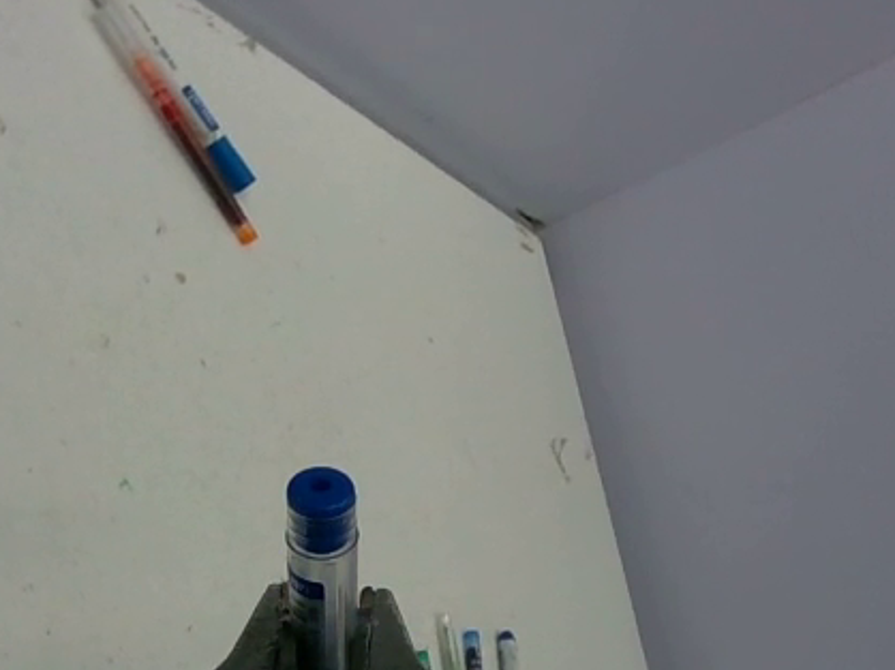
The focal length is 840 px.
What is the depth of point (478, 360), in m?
0.70
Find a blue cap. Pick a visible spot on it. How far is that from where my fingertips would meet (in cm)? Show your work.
Where the fingertips would meet: pixel (348, 600), depth: about 14.8 cm
Blue cap: pixel (236, 176), depth: about 48.0 cm
Forward = object depth - fingertip depth = 48.0 - 14.8 = 33.2 cm
Right of the fingertips: about -8.3 cm
Down from the fingertips: about -18.9 cm
Straight-line distance = sqrt(forward^2 + right^2 + down^2) = sqrt(33.2^2 + (-8.3)^2 + (-18.9)^2) = 39.1 cm
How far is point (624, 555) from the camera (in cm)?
85.3
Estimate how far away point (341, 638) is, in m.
0.12
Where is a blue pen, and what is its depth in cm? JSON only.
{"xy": [322, 497], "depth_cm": 10.2}
